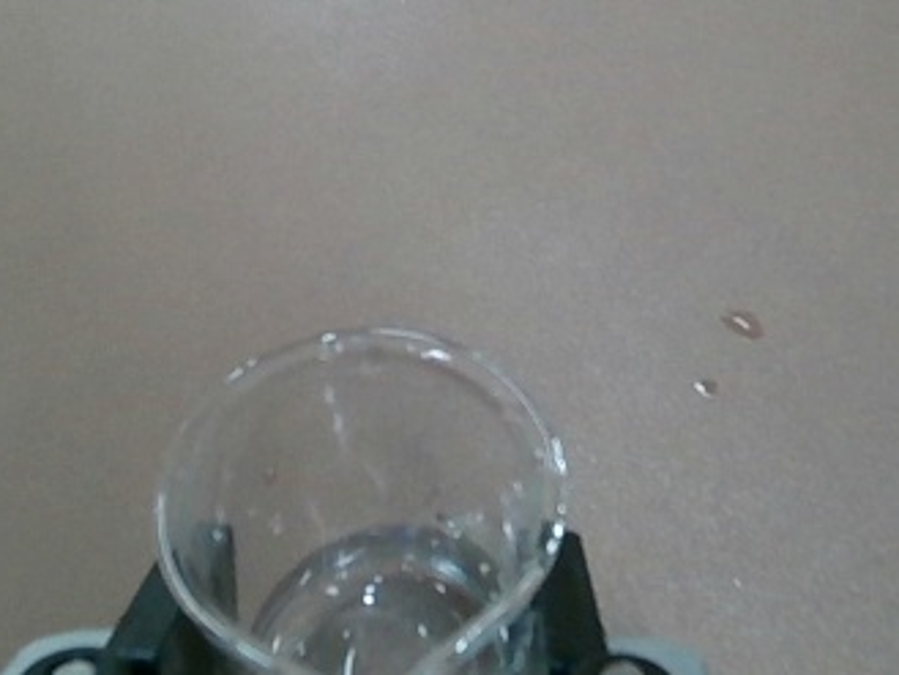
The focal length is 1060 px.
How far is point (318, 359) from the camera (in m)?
0.207
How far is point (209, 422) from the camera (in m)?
0.203
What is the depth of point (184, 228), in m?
0.244
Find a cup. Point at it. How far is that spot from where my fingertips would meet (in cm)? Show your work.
Where the fingertips would meet: pixel (383, 589), depth ≈ 16.4 cm
Cup: pixel (364, 493), depth ≈ 18.7 cm
Ahead = object depth − fingertip depth = 18.7 − 16.4 = 2.3 cm
Right of the fingertips ≈ -0.5 cm
Down from the fingertips ≈ -0.9 cm
Straight-line distance = √(ahead² + right² + down²) = √(2.3² + (-0.5)² + (-0.9)²) = 2.5 cm
